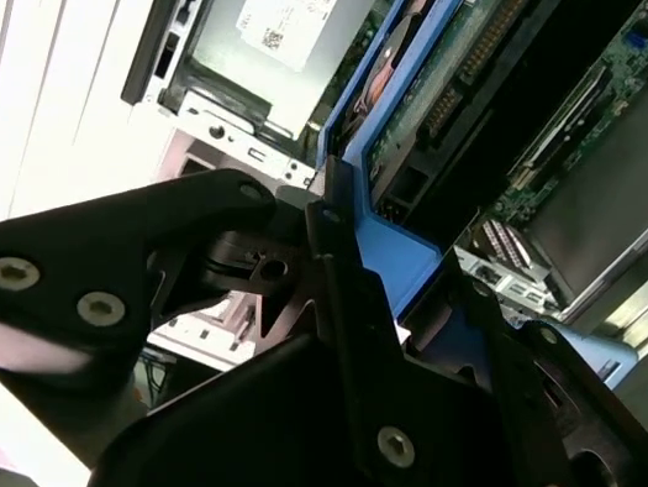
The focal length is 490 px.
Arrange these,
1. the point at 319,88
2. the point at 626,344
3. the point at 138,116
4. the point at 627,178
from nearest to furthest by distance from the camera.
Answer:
the point at 319,88, the point at 627,178, the point at 138,116, the point at 626,344

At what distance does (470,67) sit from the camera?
119mm

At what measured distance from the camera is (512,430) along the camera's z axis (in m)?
0.077

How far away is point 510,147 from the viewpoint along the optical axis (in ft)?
0.401

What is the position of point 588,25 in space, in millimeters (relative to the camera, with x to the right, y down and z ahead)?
(60, -49, 107)

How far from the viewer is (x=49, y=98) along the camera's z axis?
0.456 m

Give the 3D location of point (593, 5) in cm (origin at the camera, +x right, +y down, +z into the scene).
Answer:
(6.0, -5.3, 10.5)

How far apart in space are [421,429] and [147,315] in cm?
4.3

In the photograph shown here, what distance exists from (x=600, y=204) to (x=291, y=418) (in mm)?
405

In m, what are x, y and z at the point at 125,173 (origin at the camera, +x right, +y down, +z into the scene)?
(-0.198, -0.070, 0.493)

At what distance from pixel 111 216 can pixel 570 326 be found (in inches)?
14.02

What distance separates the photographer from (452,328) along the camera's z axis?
116 millimetres

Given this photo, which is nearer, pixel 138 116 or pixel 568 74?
pixel 568 74

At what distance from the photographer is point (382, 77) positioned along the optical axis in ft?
0.620

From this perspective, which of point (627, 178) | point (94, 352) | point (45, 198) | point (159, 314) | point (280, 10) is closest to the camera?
point (94, 352)

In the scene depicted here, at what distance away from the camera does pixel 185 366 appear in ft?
4.635

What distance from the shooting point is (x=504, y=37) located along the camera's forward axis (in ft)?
0.374

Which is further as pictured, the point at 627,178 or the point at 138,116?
the point at 138,116

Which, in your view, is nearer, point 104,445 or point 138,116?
point 104,445

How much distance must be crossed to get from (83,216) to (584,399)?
10.5 centimetres

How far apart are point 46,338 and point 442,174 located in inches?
3.86

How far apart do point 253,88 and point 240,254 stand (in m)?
0.206

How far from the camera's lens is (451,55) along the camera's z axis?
0.128 meters
